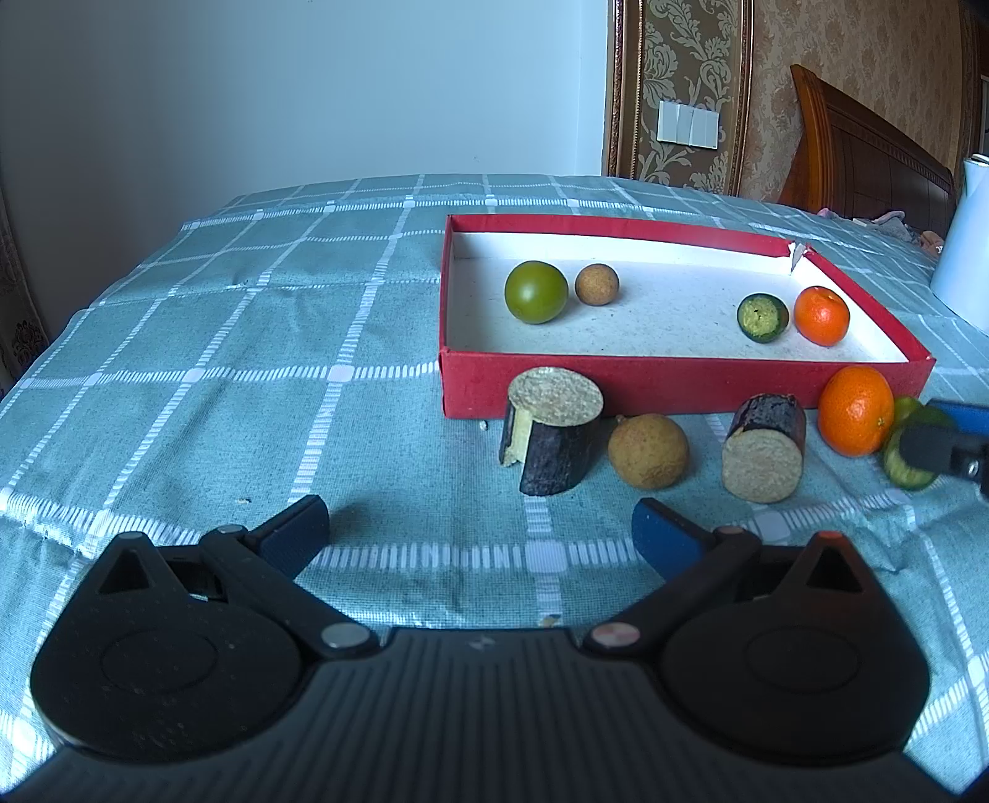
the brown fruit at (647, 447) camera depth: 0.153m
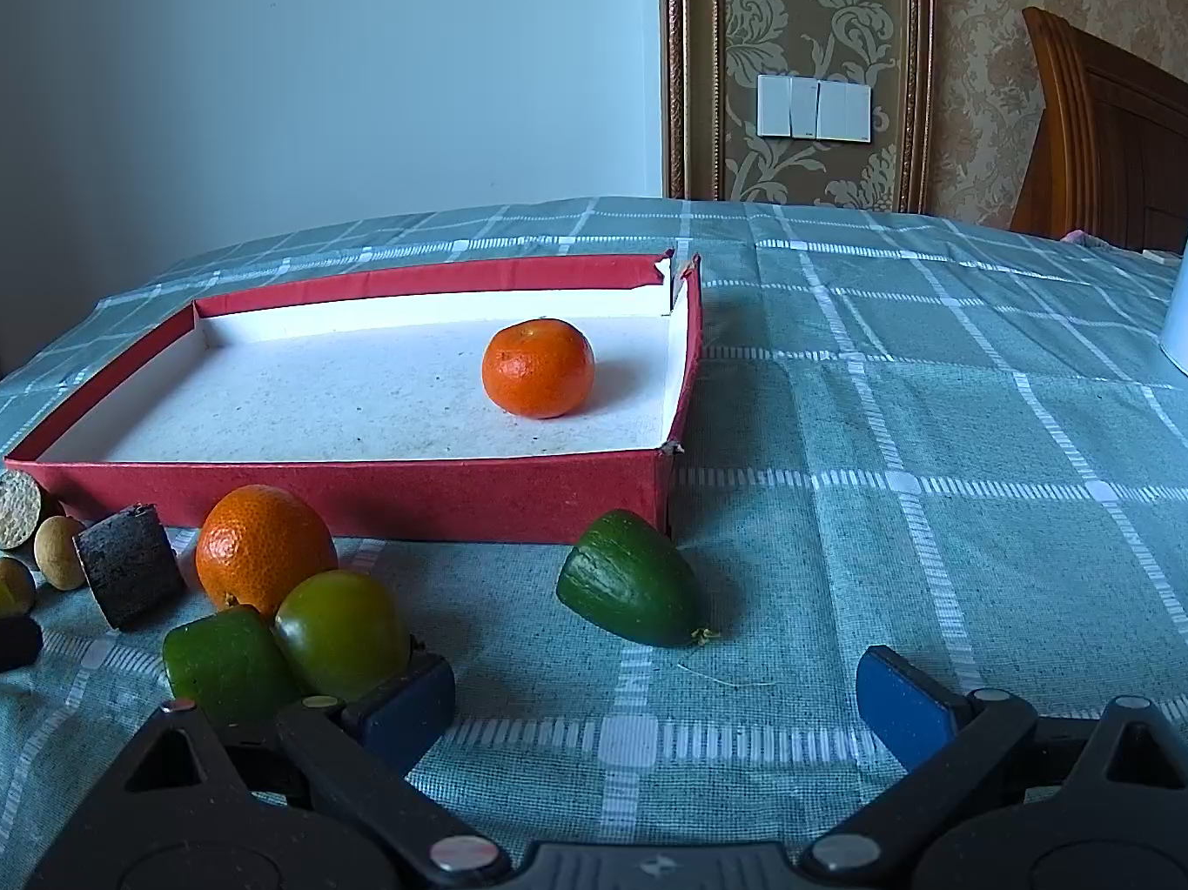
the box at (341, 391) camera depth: 0.279m
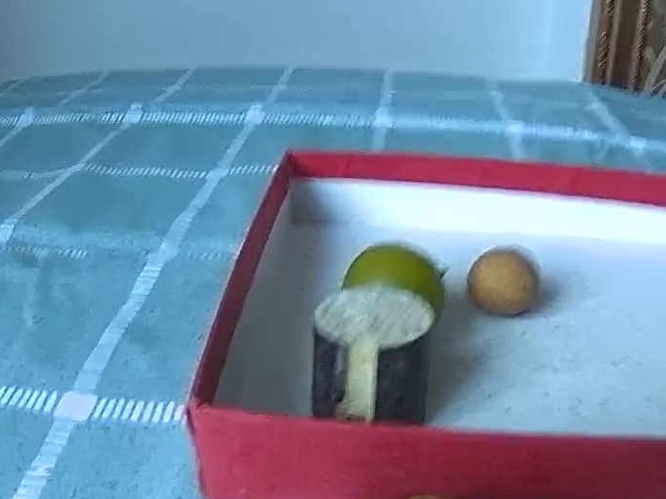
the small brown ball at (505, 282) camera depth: 0.254m
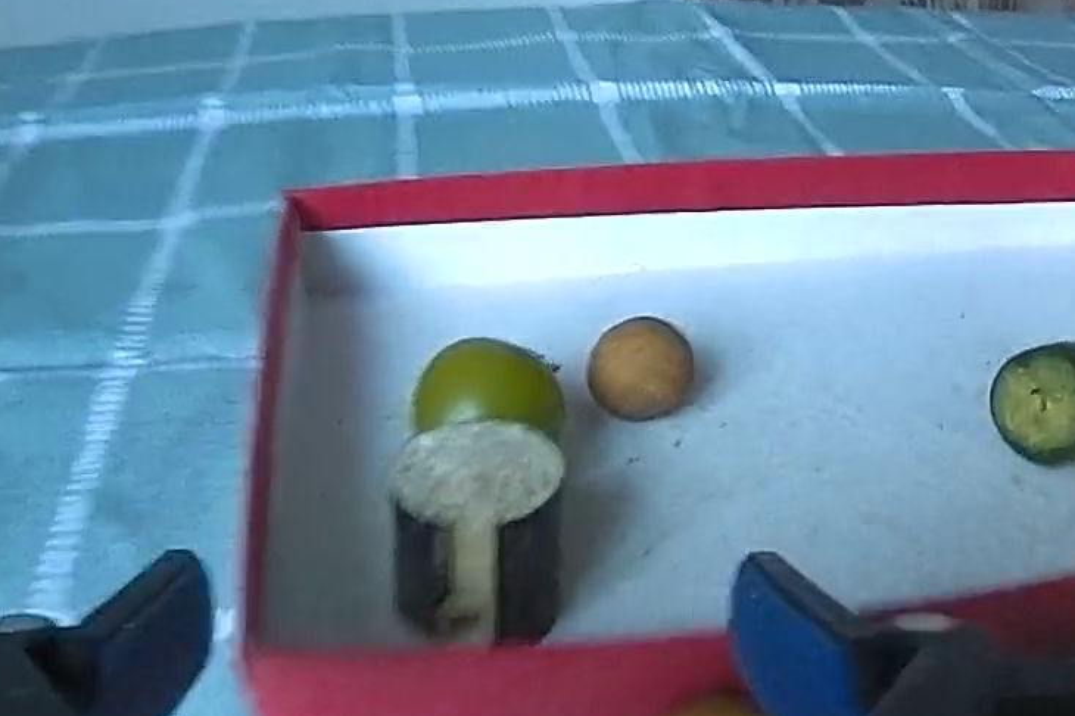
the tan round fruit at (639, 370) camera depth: 0.263m
